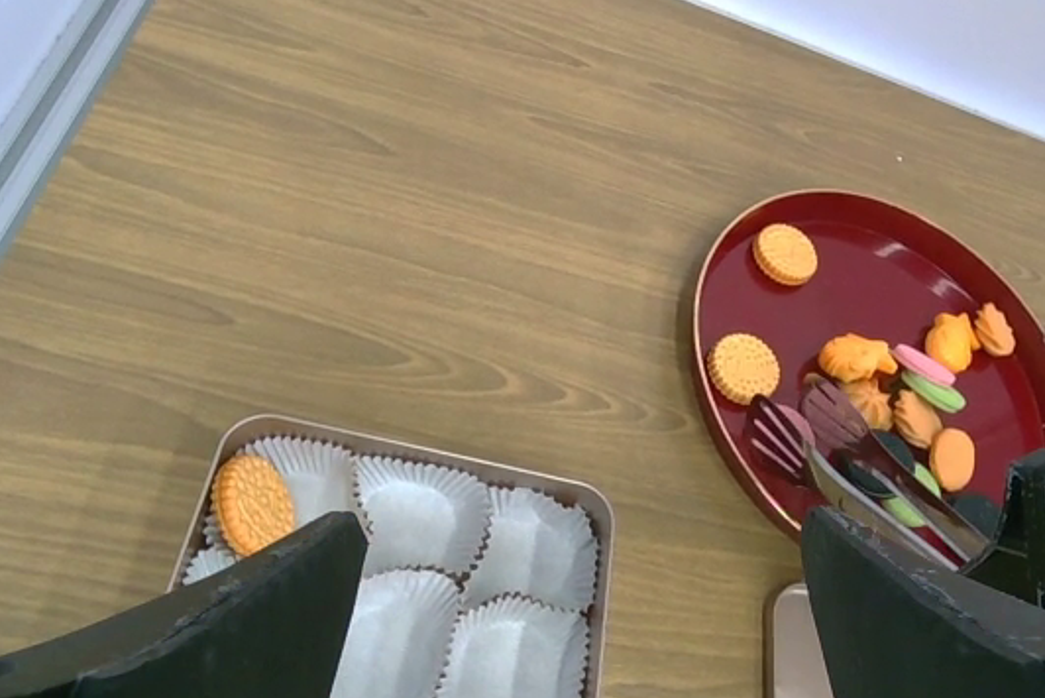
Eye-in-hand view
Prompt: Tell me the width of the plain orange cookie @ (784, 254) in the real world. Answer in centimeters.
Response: 4.8

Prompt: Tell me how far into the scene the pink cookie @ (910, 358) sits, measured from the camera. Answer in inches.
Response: 20.2

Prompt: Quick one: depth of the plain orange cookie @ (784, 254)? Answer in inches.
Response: 21.0

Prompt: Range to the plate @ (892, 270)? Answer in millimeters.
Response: 577

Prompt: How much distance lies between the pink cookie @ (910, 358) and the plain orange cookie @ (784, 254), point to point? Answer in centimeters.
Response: 11.1

